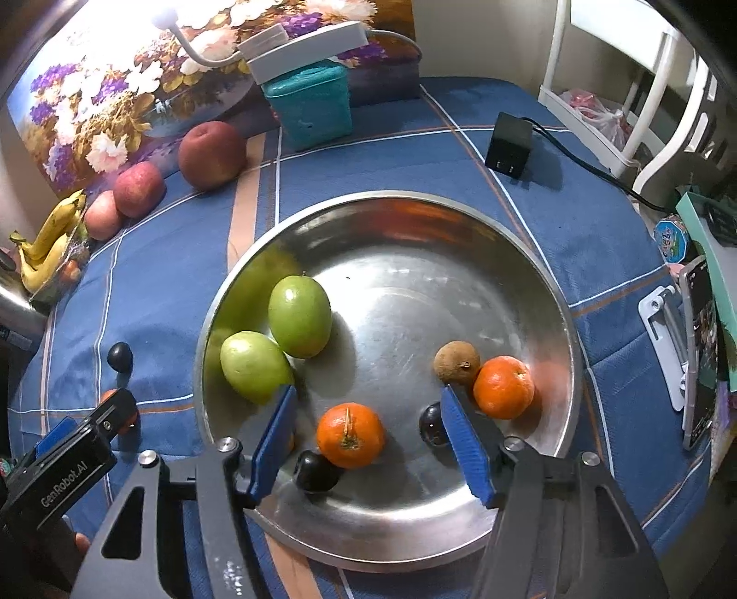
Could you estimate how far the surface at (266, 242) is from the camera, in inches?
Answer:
6.9
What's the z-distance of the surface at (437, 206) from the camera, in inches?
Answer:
6.7
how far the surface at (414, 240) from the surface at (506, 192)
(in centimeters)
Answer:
10.7
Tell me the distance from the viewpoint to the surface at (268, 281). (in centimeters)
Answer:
18.2
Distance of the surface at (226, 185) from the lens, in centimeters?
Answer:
24.4
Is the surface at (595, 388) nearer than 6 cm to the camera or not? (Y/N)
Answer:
N
